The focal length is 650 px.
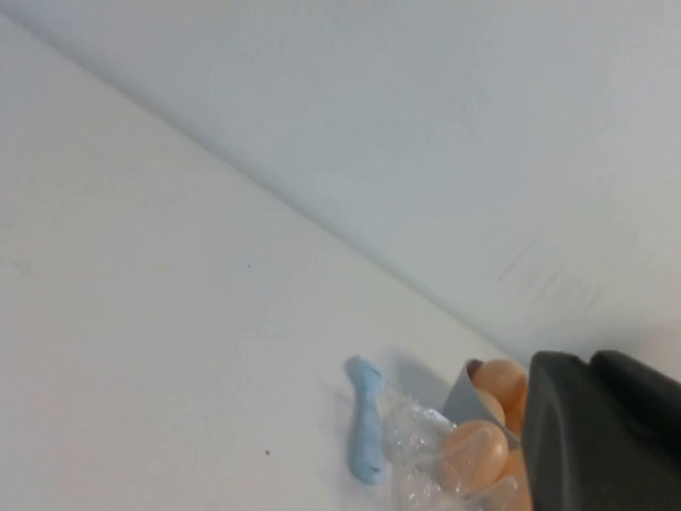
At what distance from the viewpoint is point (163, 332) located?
1.368 ft

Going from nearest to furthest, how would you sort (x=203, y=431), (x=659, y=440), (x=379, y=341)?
(x=659, y=440)
(x=203, y=431)
(x=379, y=341)

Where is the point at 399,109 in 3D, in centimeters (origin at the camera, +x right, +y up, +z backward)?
(6.3, 17.1, -72.6)

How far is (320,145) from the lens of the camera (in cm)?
75.4

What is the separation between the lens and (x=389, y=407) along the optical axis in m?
0.525

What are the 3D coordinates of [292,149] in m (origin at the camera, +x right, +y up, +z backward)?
(-0.059, 0.132, -0.758)

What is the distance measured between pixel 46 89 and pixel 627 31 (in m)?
0.582

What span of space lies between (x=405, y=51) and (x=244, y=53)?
172 mm

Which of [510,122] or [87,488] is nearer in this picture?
[87,488]

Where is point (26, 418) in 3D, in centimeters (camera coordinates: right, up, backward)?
(-14.7, -7.3, -30.4)

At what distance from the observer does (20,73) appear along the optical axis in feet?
1.994

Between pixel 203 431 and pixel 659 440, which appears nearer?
pixel 659 440

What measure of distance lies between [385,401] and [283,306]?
11.8cm

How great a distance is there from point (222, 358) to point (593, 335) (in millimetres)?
620

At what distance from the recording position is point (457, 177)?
2.528ft

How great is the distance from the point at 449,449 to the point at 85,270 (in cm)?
29.1

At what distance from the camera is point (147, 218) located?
529mm

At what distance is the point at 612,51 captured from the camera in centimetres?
68.8

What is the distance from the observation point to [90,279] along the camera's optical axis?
41.5 centimetres

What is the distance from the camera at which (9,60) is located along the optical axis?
0.615 metres

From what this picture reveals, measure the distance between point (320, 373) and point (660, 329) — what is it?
1.925ft

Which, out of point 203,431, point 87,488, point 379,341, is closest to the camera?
point 87,488
